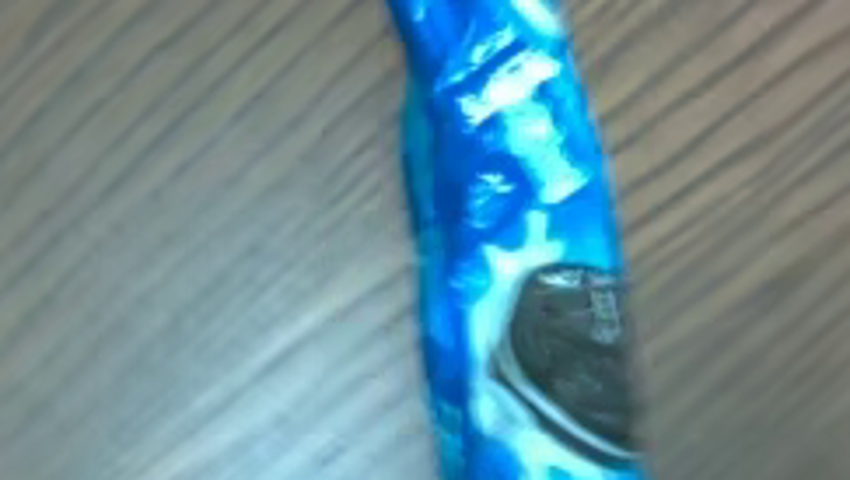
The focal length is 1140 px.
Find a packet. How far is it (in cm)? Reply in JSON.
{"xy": [519, 264], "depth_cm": 25.0}
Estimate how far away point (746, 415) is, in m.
0.280
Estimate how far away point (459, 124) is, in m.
0.263
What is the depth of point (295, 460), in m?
0.291
